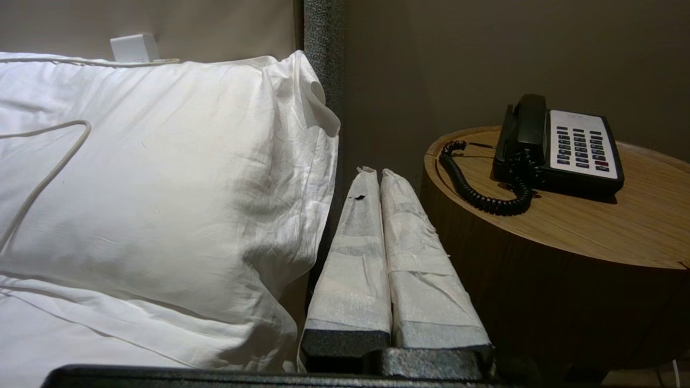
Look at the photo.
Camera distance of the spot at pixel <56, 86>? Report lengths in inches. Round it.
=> about 19 in
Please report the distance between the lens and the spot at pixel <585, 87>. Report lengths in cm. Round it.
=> about 74 cm
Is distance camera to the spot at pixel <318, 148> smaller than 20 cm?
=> no
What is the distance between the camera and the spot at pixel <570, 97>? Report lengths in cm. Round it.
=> about 75 cm
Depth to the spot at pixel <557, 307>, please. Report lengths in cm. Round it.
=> about 38 cm
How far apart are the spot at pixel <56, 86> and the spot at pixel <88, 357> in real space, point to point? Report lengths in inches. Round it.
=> about 16 in
